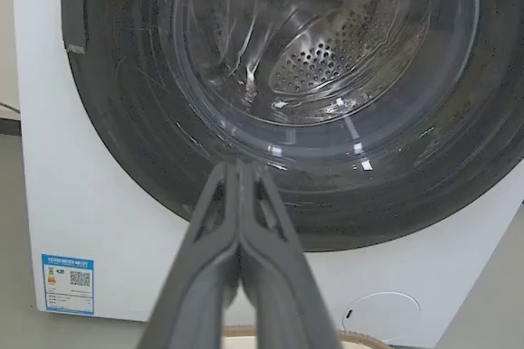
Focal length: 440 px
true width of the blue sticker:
69 millimetres.
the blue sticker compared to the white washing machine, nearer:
The white washing machine.
